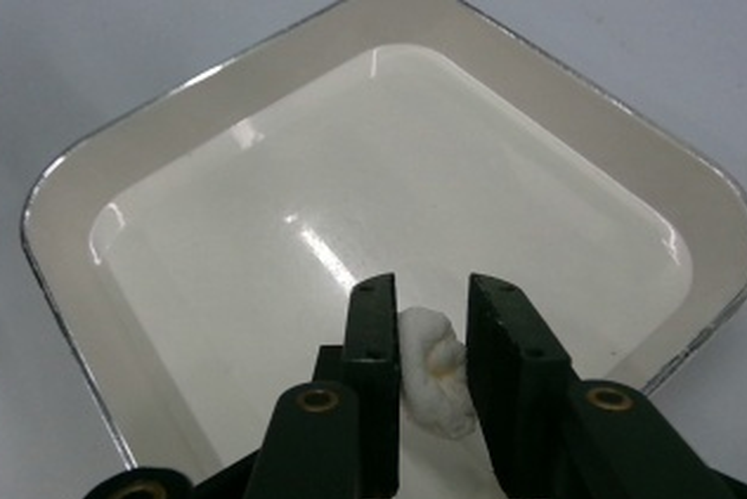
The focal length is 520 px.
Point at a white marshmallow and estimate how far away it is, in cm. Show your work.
Location: (433, 353)
Opposite edges: (422, 308), (444, 437)
Size in pixels = sqrt((444 - 422)^2 + (437 - 308)^2) = 131 px
Actual size ≈ 2.3 cm
Depth = focal length * actual size / size in pixels = 520 * 2.3 / 131 = 9.1 cm
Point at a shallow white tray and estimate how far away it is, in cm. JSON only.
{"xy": [391, 145], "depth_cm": 16.3}
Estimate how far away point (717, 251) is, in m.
0.126
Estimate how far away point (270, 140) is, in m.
0.169
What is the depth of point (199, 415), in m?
0.124
